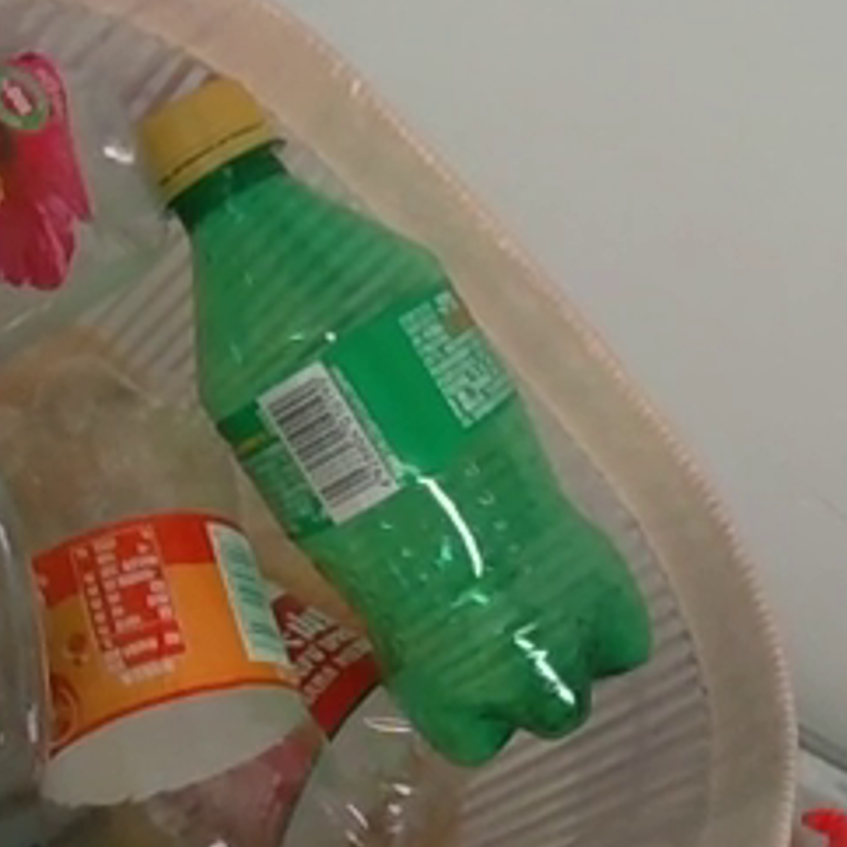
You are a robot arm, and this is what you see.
How far should the green bottle at (355, 390) move left/right, up/down and forward/back, in the camera's frame, to reach where the orange label at (152, 600) is? Measure in inches. left 1.6 inches / down 1.7 inches / back 0.2 inches
From what you can see, is the green bottle at (355, 390) too wide to fit between fingers opened to 3 inches? no
